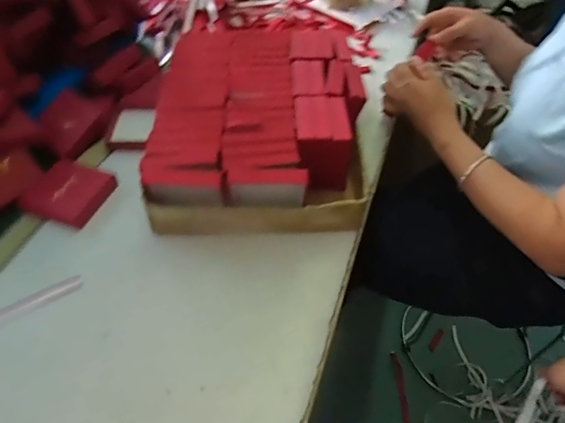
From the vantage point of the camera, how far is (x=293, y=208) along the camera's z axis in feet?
1.673

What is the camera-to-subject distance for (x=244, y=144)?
0.518 m

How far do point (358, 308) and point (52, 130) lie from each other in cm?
94.6

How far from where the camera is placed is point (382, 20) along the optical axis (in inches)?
35.82

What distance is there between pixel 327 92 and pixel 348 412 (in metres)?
0.837

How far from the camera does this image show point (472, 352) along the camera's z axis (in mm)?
1238

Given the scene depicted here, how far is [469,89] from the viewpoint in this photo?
3.794ft

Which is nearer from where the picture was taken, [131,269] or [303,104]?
[131,269]

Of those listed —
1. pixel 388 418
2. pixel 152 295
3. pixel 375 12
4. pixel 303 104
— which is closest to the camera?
pixel 152 295

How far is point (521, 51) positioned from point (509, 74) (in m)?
0.047

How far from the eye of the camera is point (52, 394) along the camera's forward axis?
42.9 centimetres

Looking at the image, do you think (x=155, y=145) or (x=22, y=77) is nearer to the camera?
(x=155, y=145)

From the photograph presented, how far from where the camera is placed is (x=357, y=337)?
47.78 inches

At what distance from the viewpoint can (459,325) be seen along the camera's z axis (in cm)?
128.3

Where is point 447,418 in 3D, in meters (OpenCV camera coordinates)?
(0.439, 0.551, 1.130)

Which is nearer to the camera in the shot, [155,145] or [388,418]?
[155,145]

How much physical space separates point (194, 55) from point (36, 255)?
356 mm

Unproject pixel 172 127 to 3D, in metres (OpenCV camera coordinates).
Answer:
(-0.140, -0.107, 0.540)

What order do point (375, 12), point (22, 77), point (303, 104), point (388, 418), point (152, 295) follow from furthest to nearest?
point (388, 418) > point (375, 12) > point (22, 77) > point (303, 104) > point (152, 295)

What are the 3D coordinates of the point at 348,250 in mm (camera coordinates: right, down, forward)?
(83, 49, 528)

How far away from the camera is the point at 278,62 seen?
65.2 cm

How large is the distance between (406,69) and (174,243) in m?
0.418

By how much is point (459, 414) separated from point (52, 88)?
1222mm
